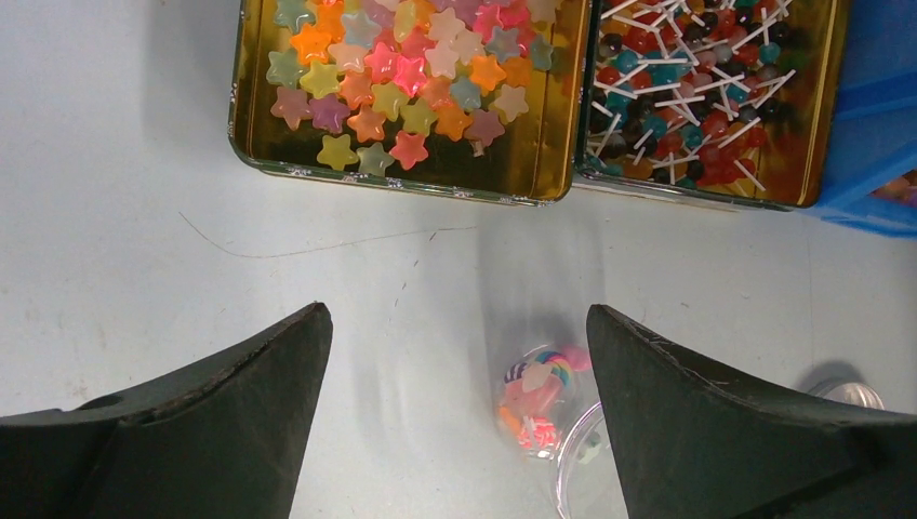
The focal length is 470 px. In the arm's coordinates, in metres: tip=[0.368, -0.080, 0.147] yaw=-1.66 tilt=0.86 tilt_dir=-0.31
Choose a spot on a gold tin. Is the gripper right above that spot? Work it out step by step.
Gold tin: at (520, 173)
Where the gripper would land: (401, 279)
Gap right in the picture ≈ 0.074 m
Gap up in the picture ≈ 0.066 m
Picture right, in the arm's axes = (cos(yaw), sin(yaw)) = (cos(-1.66), sin(-1.66)) = (-0.089, -0.996)
Picture up, in the arm's axes = (-sin(yaw), cos(yaw)) = (0.996, -0.089)
Move = gap right × picture right + gap up × picture up = 0.074 × (-0.089, -0.996) + 0.066 × (0.996, -0.089) = (0.059, -0.080) m
New position = tip + move = (0.368, -0.080) + (0.059, -0.080) = (0.427, -0.160) m
Distance to move = √(0.059² + (-0.080)²) = 0.099 m
Lined up (within 0.02 m)? 0.099 ≥ 0.02, so no
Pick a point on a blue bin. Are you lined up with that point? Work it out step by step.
Blue bin: at (874, 129)
Where the gripper would land: (401, 279)
Gap right in the picture ≈ 0.271 m
Gap up in the picture ≈ 0.090 m
Picture right, in the arm's axes = (cos(yaw), sin(yaw)) = (cos(-1.66), sin(-1.66)) = (-0.089, -0.996)
Picture up, in the arm's axes = (-sin(yaw), cos(yaw)) = (0.996, -0.089)
Move = gap right × picture right + gap up × picture up = 0.271 × (-0.089, -0.996) + 0.090 × (0.996, -0.089) = (0.066, -0.278) m
New position = tip + move = (0.368, -0.080) + (0.066, -0.278) = (0.434, -0.358) m
Distance to move = √(0.066² + (-0.278)²) = 0.286 m
Lined up (within 0.02 m)? 0.286 ≥ 0.02, so no
